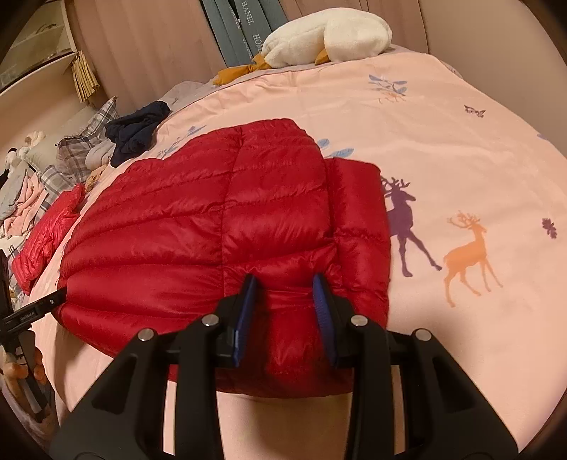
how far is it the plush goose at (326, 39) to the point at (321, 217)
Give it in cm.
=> 69.4 centimetres
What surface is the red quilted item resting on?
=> It is resting on a bed covered with a pale peach sheet printed with deer.
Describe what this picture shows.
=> A folded, shiny red quilted item lies on a bed in front of black gripper fingers, with a white plush toy at the back and assorted clothes and fabric piled on the left.
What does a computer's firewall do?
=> Filters network traffic to block unwanted connections
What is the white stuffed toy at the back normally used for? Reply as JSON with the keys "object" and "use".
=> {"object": "stuffed toy", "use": "cuddling, playing with or decorating a room"}
